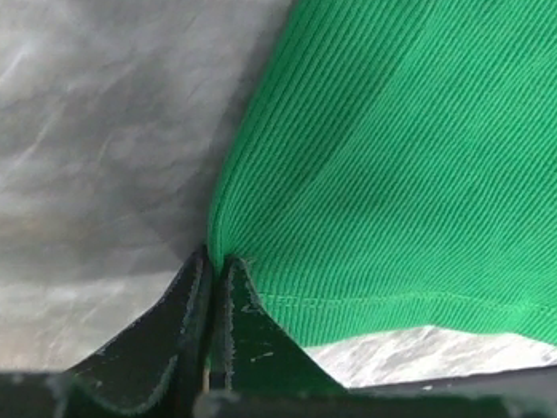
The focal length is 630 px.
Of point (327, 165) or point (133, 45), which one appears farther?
point (327, 165)

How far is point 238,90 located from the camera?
0.12m

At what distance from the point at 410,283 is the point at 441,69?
0.07 m

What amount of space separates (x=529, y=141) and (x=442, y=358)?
123 millimetres

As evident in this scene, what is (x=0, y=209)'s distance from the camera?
11.9 centimetres

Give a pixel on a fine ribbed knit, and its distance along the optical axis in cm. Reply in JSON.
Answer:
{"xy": [487, 94], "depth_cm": 14.3}

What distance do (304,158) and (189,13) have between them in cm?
4.4

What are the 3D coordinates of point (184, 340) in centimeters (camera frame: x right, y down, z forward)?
(-1.4, 1.9, 9.3)

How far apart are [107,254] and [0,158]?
3.7cm

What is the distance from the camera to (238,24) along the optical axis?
0.349ft

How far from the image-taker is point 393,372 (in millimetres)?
248

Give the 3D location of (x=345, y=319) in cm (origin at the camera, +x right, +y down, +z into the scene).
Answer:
(1.9, 3.1, 17.9)

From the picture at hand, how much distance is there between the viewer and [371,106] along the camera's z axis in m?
0.13

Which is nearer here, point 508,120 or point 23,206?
point 23,206

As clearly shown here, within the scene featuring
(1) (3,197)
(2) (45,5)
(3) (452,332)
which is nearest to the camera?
(2) (45,5)

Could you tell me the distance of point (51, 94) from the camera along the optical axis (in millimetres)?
104

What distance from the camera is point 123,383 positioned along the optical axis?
75 mm

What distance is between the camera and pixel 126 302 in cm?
15.5
